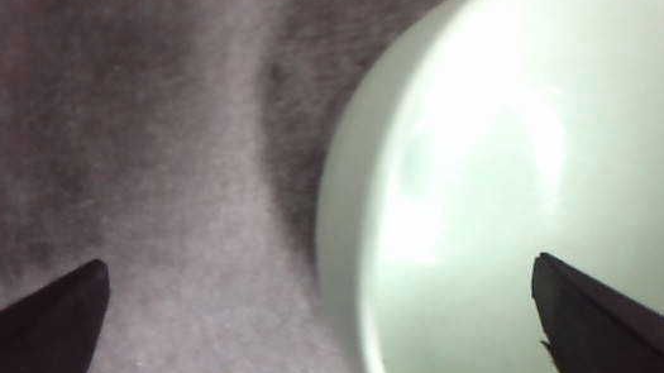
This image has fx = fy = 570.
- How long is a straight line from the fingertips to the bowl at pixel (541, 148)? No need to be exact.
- 10 cm
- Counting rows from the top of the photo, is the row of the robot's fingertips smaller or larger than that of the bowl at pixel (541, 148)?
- larger
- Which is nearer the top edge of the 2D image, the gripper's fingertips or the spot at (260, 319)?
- the gripper's fingertips
